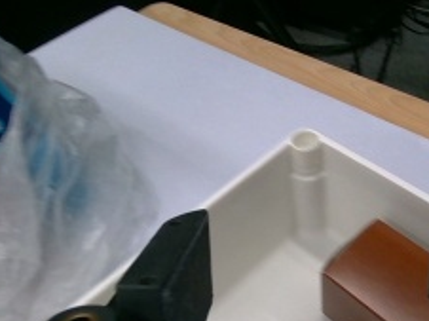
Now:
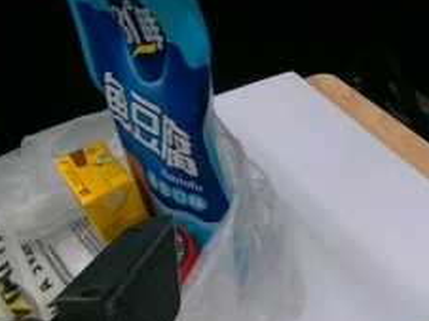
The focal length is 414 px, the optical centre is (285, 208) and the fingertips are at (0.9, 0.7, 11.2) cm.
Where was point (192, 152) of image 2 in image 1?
out of view
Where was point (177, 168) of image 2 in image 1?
out of view
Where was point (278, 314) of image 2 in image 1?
[126, 222]
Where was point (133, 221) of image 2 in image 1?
out of view
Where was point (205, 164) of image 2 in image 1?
out of view
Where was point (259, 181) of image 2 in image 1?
[76, 100]
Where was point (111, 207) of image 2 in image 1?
out of view
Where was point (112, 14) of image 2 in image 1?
out of view
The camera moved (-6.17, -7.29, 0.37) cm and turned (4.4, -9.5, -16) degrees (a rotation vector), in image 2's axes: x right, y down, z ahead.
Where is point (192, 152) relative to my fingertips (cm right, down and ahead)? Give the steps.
In image 1: out of view, so can't triangulate
Estimated depth: about 25.4 cm
Right of the camera = (x - centre x) * depth / focal length = (192 - 285) * 25.4 / 414 = -5.7 cm
Down from the camera = (y - centre y) * depth / focal length = (152 - 208) * 25.4 / 414 = -3.4 cm
Offset = (right, down, depth) - fingertips = (-5.7, -3.4, 25.4) - (0.9, 0.7, 11.2) = (-6.6, -4.1, 14.2) cm
If I closed now, would that point be between the fingertips? no
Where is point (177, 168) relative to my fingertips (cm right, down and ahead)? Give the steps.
In image 1: out of view, so can't triangulate
Estimated depth: about 27.3 cm
Right of the camera = (x - centre x) * depth / focal length = (177 - 285) * 27.3 / 414 = -7.1 cm
Down from the camera = (y - centre y) * depth / focal length = (168 - 208) * 27.3 / 414 = -2.6 cm
Offset = (right, down, depth) - fingertips = (-7.1, -2.6, 27.3) - (0.9, 0.7, 11.2) = (-8.0, -3.3, 16.1) cm
If I closed now, would that point be between the fingertips? no
